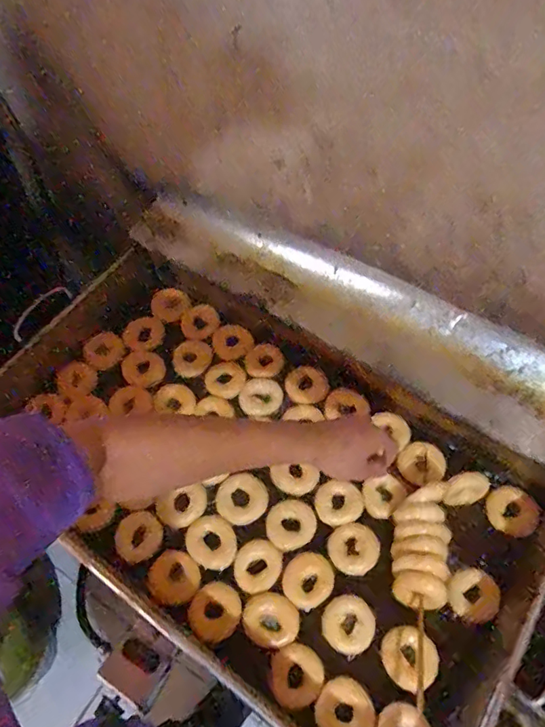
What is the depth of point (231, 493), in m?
0.79
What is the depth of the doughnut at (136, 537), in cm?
76.7
